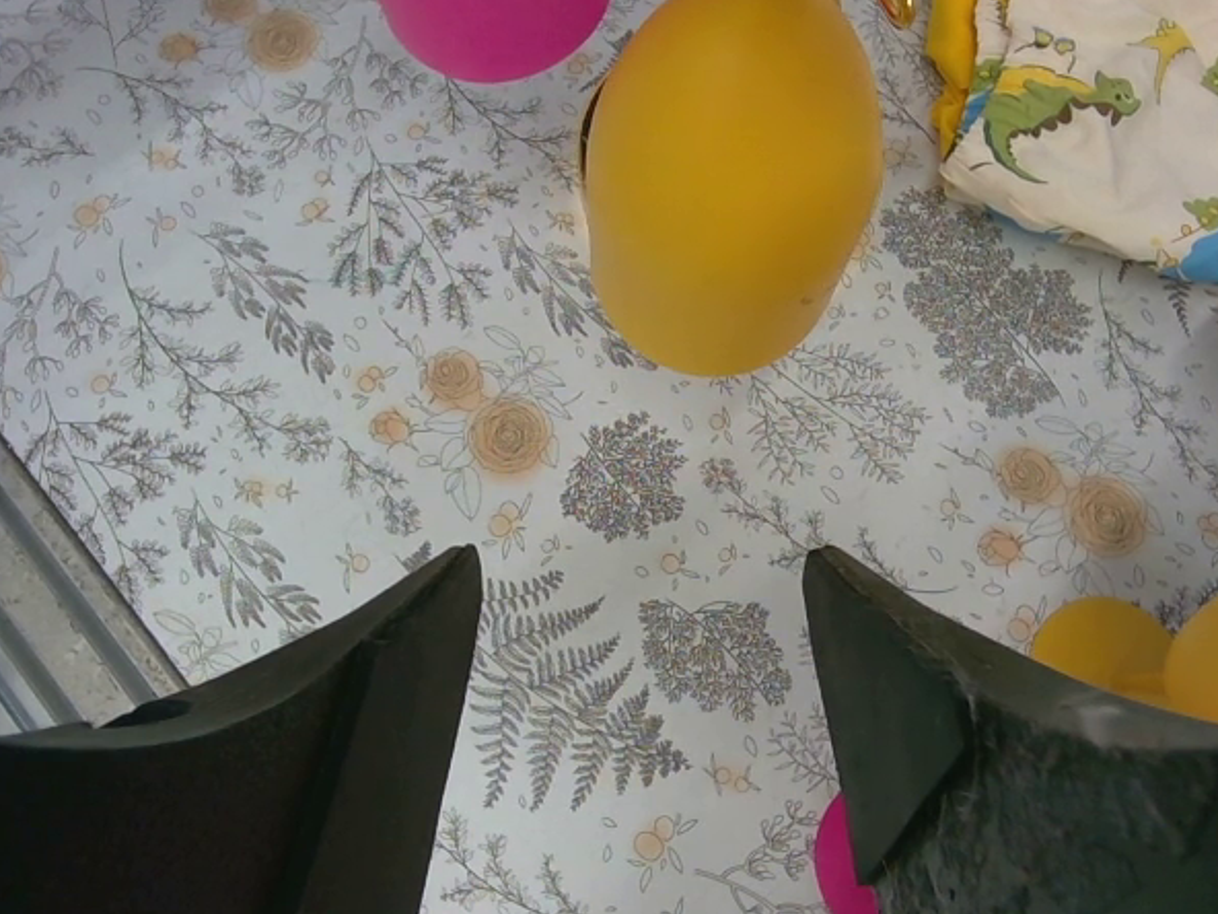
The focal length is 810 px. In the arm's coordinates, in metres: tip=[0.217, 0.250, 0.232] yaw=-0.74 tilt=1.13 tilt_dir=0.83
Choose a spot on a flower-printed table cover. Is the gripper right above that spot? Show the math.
Flower-printed table cover: pixel (303, 350)
Spot straight below the gripper: (644, 625)
Error right in the picture ~ -0.168 m
Error up in the picture ~ 0.131 m
Picture right, in the arm's axes = (cos(yaw), sin(yaw)) = (cos(-0.74), sin(-0.74)) = (0.738, -0.674)
Picture up, in the arm's axes = (-sin(yaw), cos(yaw)) = (0.674, 0.738)
Move = error right * picture right + error up * picture up = -0.168 * (0.738, -0.674) + 0.131 * (0.674, 0.738) = (-0.036, 0.210) m
Goal = tip + move = (0.217, 0.250) + (-0.036, 0.210) = (0.181, 0.460) m
Distance to move = sqrt((-0.036)**2 + 0.210**2) = 0.213 m
Lined up (within 0.02 m)? 0.213 >= 0.02, so no
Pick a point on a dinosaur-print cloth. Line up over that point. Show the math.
Dinosaur-print cloth: pixel (1130, 118)
Spot straight below the gripper: (644, 625)
Error right in the picture ~ 0.224 m
Error up in the picture ~ 0.228 m
Picture right, in the arm's axes = (cos(yaw), sin(yaw)) = (cos(-0.74), sin(-0.74)) = (0.738, -0.674)
Picture up, in the arm's axes = (-sin(yaw), cos(yaw)) = (0.674, 0.738)
Move = error right * picture right + error up * picture up = 0.224 * (0.738, -0.674) + 0.228 * (0.674, 0.738) = (0.319, 0.017) m
Goal = tip + move = (0.217, 0.250) + (0.319, 0.017) = (0.536, 0.267) m
Distance to move = sqrt(0.319**2 + 0.017**2) = 0.319 m
Lined up to begin with (within 0.02 m)? 0.319 >= 0.02, so no
